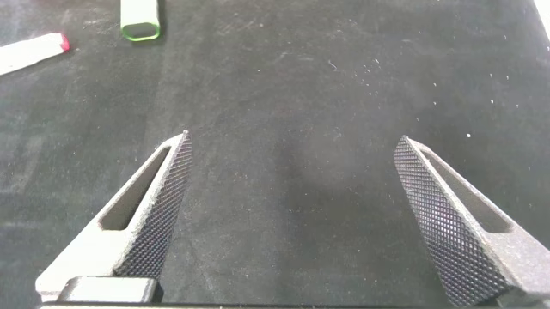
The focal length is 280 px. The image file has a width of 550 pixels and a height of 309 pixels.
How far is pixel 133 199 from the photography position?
0.291ft

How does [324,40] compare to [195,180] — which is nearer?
[195,180]

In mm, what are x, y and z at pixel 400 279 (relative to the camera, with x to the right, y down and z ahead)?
(84, 81, 183)

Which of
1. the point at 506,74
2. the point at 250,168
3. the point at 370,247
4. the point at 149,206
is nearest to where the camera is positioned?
the point at 149,206

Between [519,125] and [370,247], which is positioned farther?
[519,125]

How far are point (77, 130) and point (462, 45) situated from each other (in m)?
0.344

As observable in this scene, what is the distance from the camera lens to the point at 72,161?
21.4cm

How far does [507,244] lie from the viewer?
7.3 cm

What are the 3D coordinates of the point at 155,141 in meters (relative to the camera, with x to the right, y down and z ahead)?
(-0.093, -0.013, 0.220)

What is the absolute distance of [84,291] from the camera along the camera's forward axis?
62 millimetres

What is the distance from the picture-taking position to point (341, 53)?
0.827 ft

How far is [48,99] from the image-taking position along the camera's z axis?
234mm

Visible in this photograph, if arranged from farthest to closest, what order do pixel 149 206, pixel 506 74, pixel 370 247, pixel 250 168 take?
1. pixel 506 74
2. pixel 250 168
3. pixel 370 247
4. pixel 149 206

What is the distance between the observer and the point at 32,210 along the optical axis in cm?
20.0

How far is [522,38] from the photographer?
25.8 centimetres

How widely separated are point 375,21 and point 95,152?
0.273m

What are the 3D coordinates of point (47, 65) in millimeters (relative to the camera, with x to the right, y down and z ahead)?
(-202, -82, 247)

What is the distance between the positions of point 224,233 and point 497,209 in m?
0.155

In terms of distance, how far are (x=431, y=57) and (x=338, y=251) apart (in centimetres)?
19.3

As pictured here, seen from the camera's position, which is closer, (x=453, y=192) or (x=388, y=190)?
(x=453, y=192)

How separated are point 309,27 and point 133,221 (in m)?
0.244

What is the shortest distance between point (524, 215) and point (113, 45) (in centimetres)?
36.3

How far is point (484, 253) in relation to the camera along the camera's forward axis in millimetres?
72
